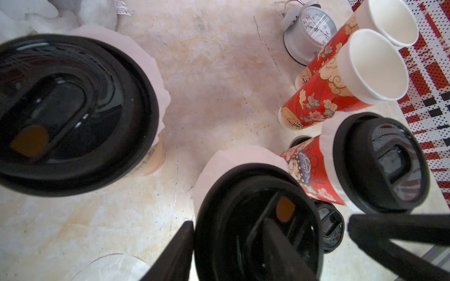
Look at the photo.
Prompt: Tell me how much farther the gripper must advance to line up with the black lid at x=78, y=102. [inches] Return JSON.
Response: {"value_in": 0.8}

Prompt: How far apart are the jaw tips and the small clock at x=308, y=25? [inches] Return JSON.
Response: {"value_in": 16.7}

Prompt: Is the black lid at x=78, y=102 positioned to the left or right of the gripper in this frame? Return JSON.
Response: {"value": "left"}

